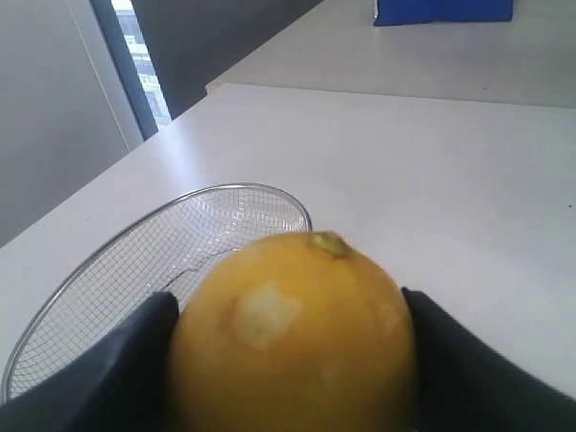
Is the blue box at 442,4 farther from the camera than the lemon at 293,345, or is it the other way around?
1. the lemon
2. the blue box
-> 2
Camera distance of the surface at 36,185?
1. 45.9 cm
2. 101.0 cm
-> 2
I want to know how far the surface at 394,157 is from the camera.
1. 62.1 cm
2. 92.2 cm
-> 1
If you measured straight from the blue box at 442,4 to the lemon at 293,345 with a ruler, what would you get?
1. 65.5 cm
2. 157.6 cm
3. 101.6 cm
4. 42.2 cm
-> 3
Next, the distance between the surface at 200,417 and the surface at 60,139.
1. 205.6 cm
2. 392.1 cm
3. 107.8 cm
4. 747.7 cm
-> 3
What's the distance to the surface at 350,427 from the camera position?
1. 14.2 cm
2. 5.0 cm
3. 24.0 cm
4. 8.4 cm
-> 4
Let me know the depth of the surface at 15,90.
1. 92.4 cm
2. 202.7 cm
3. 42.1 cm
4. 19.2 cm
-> 1
